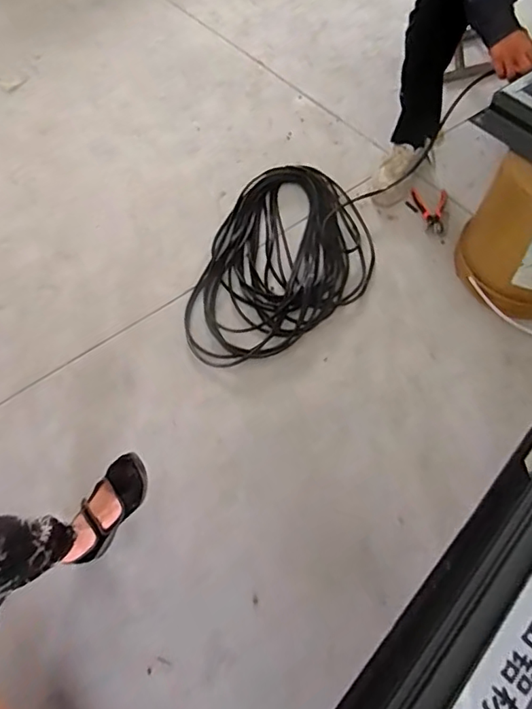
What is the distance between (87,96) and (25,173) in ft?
1.356

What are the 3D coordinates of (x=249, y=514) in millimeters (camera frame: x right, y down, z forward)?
(-36, 324, 1175)

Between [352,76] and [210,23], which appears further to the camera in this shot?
[210,23]

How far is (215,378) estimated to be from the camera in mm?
1292

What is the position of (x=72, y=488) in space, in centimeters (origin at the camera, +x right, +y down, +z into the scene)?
(-40.9, 27.6, 116.7)

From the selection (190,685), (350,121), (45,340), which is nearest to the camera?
(190,685)

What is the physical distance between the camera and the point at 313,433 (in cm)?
124.8

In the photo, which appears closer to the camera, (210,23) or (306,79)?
(306,79)

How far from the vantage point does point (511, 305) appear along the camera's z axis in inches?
50.56

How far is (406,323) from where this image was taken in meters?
1.354

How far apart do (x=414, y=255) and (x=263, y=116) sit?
0.702 metres

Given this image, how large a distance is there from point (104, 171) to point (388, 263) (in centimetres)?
93.3

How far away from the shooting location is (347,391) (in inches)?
50.69

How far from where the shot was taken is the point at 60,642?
41.34 inches

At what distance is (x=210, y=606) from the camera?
1078mm

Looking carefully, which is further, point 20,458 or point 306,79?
point 306,79

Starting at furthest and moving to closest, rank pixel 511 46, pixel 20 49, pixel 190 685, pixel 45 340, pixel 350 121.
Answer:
pixel 20 49 → pixel 350 121 → pixel 45 340 → pixel 511 46 → pixel 190 685

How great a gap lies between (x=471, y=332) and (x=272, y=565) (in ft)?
2.301

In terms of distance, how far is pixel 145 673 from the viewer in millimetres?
1033

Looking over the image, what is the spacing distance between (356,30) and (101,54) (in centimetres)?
97.0

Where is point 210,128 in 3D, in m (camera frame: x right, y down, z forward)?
(-0.179, -0.743, 1.692)

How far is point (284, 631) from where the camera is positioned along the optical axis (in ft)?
3.438

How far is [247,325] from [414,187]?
2.016 ft
